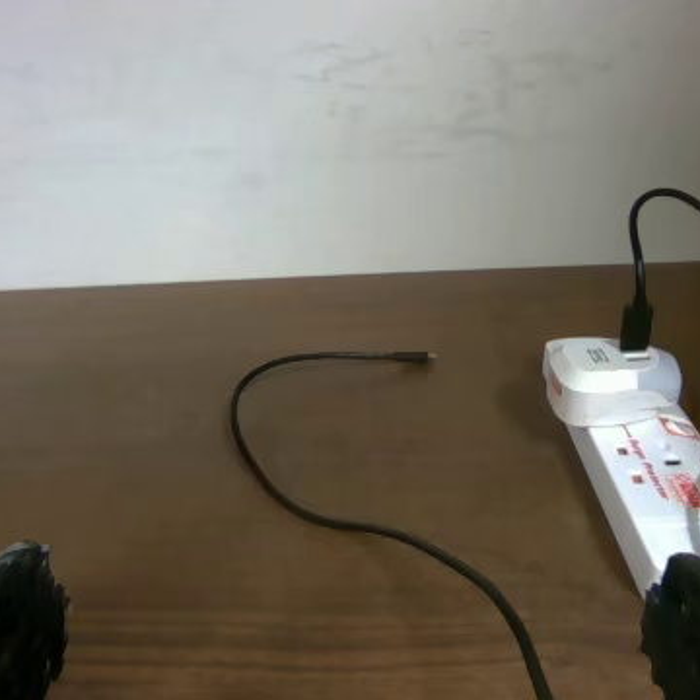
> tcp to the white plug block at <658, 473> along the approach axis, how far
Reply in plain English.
Approx. 19.7 centimeters.
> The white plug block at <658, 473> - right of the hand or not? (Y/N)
Y
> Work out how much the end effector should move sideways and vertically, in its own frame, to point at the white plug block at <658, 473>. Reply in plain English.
Go 15.2 centimeters to the right and 12.2 centimeters down.
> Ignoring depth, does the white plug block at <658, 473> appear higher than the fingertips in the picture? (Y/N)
Y.
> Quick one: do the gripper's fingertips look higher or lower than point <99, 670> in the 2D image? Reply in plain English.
In the 2D image, the gripper's fingertips appear higher than point <99, 670>.
